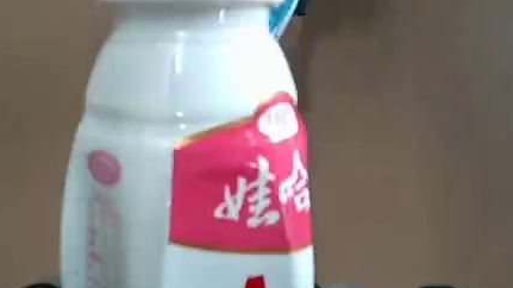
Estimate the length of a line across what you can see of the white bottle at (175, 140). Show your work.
Physical size ≈ 4.6 cm
Opposite edges: (74, 140), (305, 140)
Size in pixels = 305 − 74 = 231 px
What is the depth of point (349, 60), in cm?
26.9
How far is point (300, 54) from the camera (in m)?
0.271
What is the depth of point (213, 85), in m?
0.085
